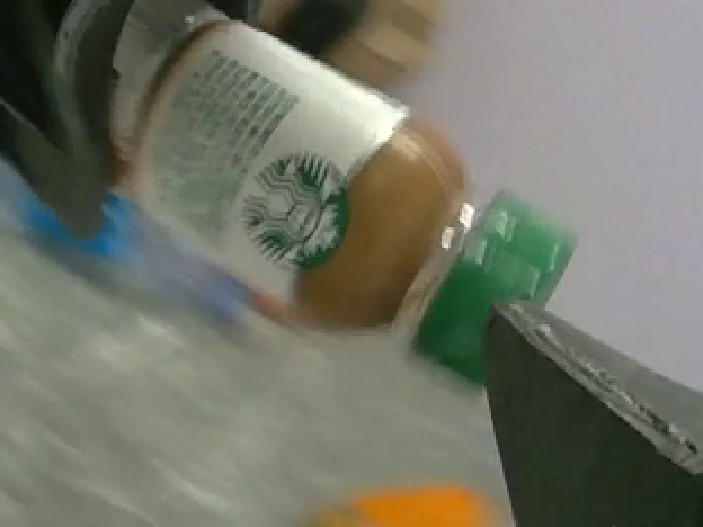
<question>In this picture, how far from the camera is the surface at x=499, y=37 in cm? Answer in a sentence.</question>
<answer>In this image, the depth of the surface at x=499, y=37 is roughly 77.4 centimetres.</answer>
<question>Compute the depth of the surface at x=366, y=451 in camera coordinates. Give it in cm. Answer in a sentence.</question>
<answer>The depth at the surface at x=366, y=451 is 69.2 centimetres.</answer>
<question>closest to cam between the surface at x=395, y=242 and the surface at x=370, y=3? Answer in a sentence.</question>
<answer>Between the surface at x=395, y=242 and the surface at x=370, y=3, the one that comes first in depth is the surface at x=395, y=242.</answer>
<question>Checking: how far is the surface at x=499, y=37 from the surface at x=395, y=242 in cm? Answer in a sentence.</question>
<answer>The 3D distance between the surface at x=499, y=37 and the surface at x=395, y=242 comes to 61.1 centimetres.</answer>
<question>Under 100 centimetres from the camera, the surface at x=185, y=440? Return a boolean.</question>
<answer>true</answer>
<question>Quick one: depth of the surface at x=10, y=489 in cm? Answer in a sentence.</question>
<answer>From the viewpoint of this photo, the surface at x=10, y=489 is 49.0 centimetres away.</answer>
